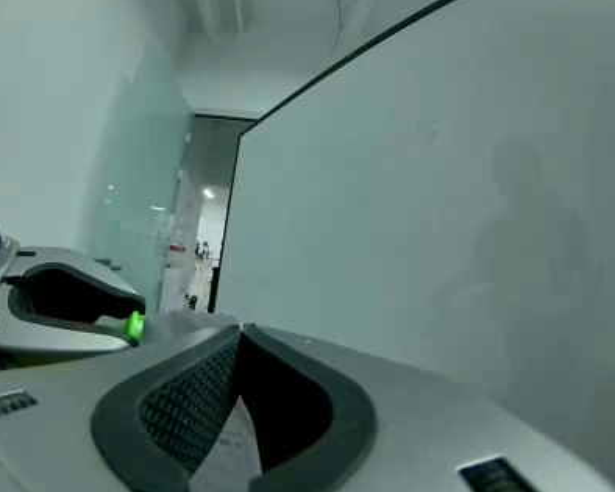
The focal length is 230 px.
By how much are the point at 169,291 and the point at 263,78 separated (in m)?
2.237

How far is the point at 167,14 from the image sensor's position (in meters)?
1.199

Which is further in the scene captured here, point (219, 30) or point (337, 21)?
point (337, 21)

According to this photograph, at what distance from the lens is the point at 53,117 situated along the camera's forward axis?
1.845ft

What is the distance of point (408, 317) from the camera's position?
0.351 m

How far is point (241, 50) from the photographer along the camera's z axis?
70.56 inches

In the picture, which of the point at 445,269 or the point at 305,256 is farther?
the point at 305,256

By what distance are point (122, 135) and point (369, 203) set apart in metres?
1.329

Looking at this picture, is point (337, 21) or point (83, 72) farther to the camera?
point (337, 21)

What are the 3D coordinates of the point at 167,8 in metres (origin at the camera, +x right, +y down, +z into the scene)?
(-1.091, -2.053, 1.160)

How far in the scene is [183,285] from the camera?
2.382 metres

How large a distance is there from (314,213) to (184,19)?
2.686 m

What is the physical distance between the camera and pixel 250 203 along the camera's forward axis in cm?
74.5

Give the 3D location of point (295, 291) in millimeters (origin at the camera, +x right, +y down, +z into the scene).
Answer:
(-24, 102, 536)

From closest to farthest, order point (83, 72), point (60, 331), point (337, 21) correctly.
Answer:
point (60, 331)
point (83, 72)
point (337, 21)

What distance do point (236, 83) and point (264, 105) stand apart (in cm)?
36.7

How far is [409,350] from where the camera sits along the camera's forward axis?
341 millimetres

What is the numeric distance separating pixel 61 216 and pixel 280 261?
3.740 ft

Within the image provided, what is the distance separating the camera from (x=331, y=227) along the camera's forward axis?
0.483 m

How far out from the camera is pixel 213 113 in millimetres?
1723

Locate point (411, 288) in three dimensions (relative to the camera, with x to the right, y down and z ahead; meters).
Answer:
(0.154, 0.064, 0.355)

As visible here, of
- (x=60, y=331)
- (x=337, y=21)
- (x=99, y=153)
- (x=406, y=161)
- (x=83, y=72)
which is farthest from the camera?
(x=337, y=21)

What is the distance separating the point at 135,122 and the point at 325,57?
1962mm
